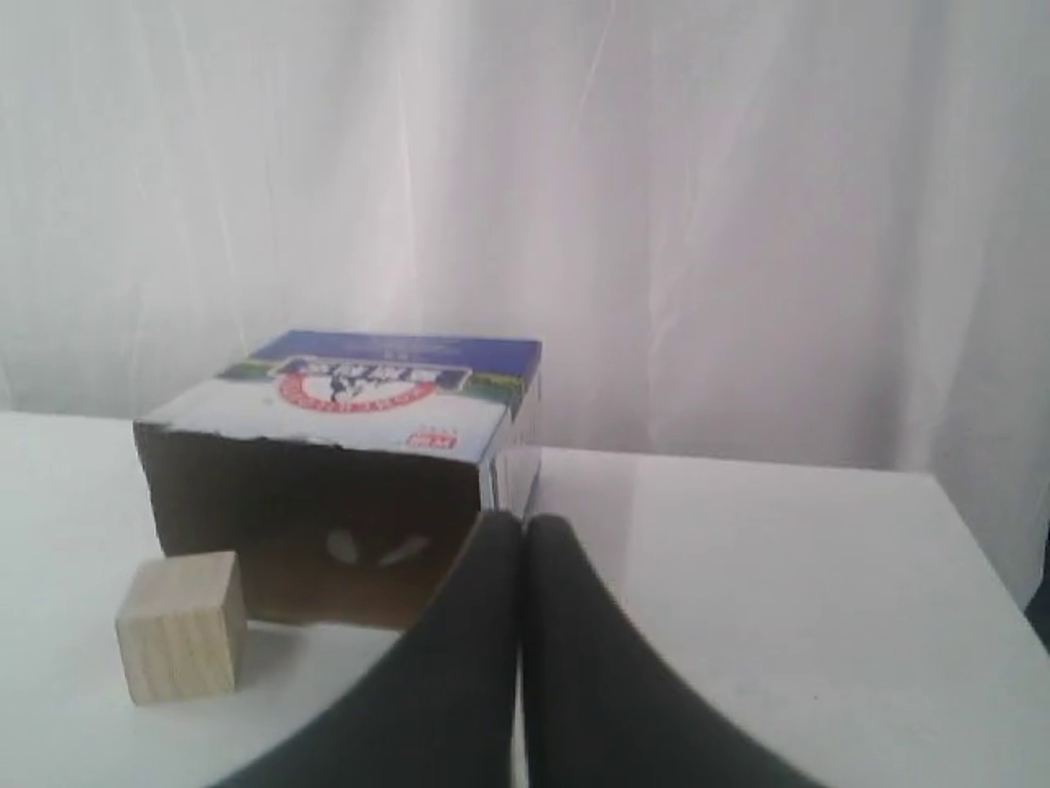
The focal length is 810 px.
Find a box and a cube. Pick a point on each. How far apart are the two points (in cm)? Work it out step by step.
Box: at (340, 458), depth ≈ 51.6 cm
Cube: at (181, 619), depth ≈ 47.8 cm
Offset in the image plane ≈ 12.2 cm
Depth offset = 51.6 - 47.8 = 3.8 cm
Straight-line distance = sqrt(offset in the image plane^2 + depth offset^2) = sqrt(12.2^2 + 3.8^2) = 12.8 cm
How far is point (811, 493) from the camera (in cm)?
71.7
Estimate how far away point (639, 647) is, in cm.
8.2
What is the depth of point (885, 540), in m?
0.648
